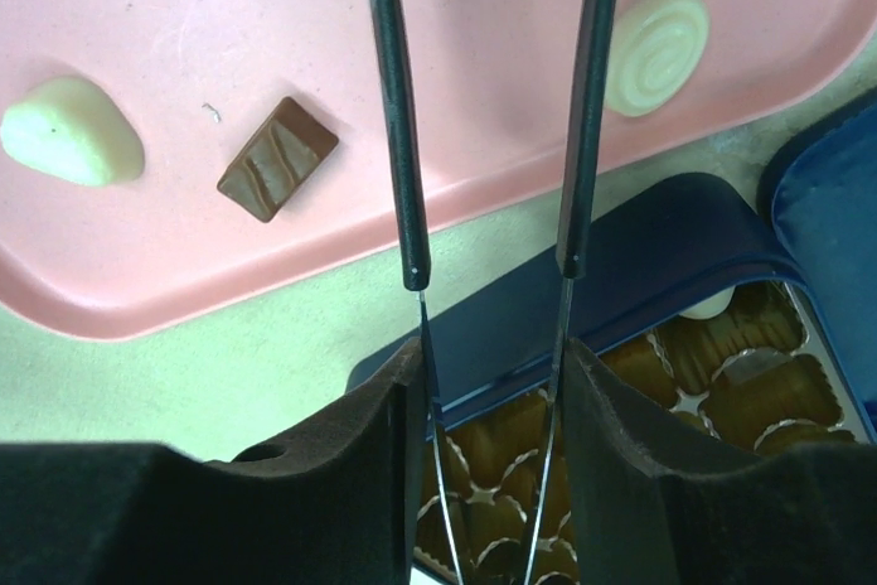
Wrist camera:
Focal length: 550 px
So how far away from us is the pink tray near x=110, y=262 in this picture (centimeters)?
20.1

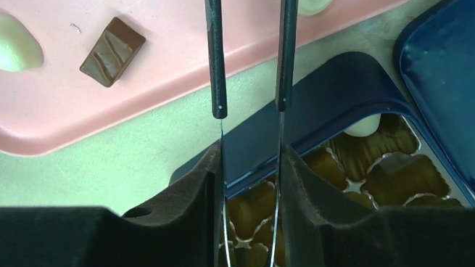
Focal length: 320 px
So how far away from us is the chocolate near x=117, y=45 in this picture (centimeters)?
16.8

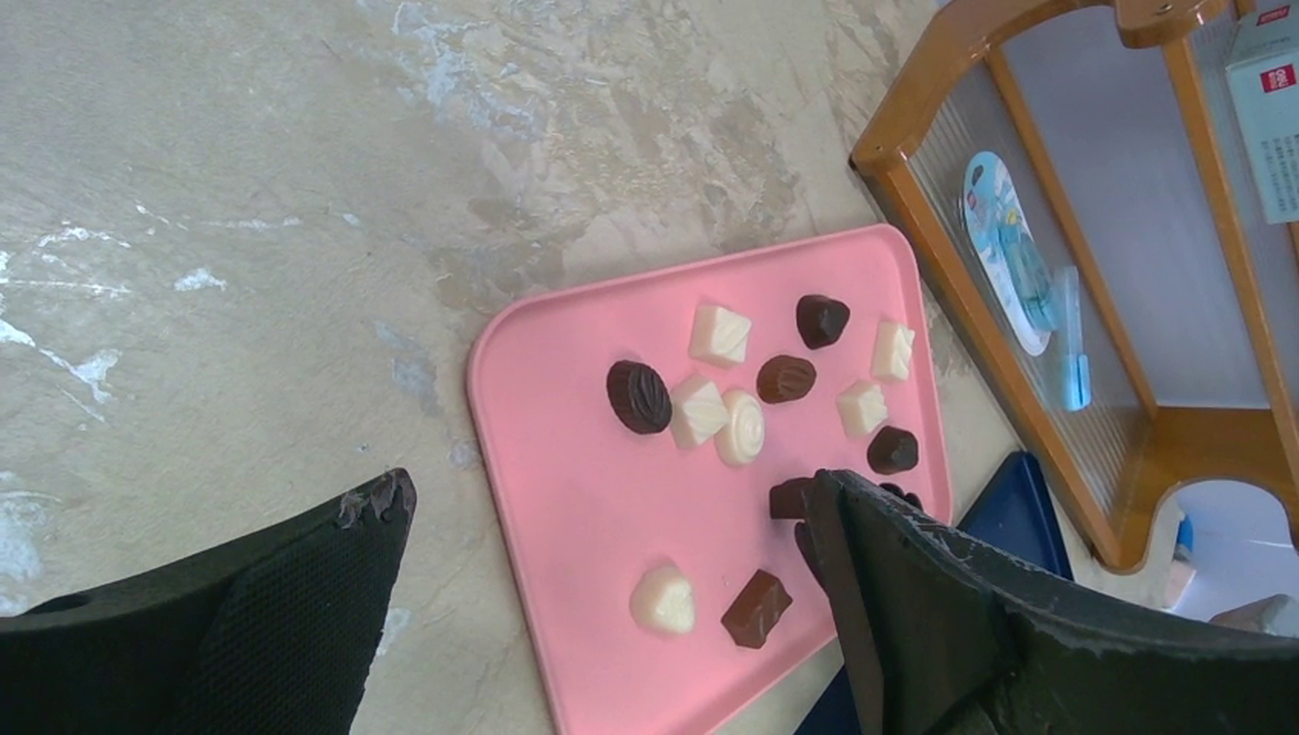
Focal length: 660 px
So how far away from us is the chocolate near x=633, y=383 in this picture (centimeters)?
28.9

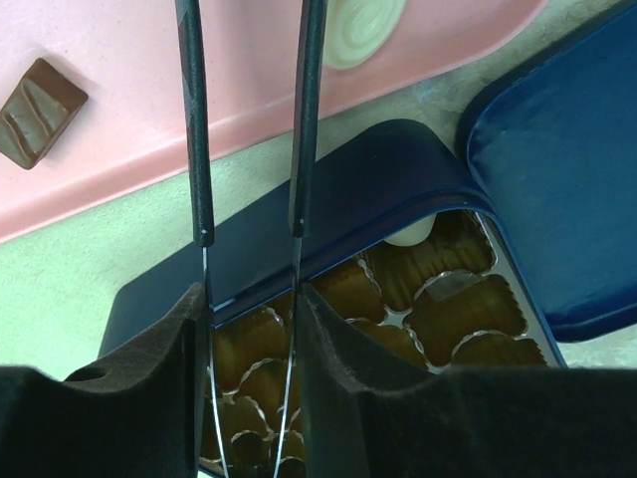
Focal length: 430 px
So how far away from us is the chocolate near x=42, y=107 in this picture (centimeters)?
14.7

